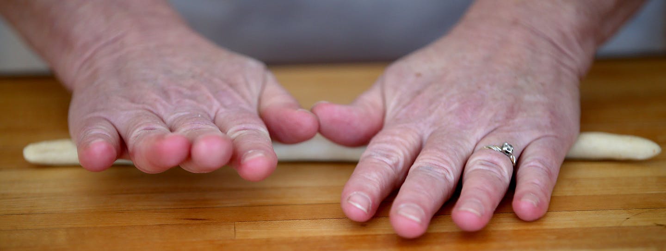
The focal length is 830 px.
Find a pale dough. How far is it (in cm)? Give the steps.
Location: (331, 150)
Endpoints: (23, 155), (657, 146)
Apparent size = sqrt((657 - 23)^2 + (155 - 146)^2) = 634 px
Actual size: about 32.0 cm
Depth = focal length * actual size / apparent size = 830 * 32.0 / 634 = 41.9 cm
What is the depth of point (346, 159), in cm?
42.9
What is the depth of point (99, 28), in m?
0.46
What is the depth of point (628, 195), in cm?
38.4
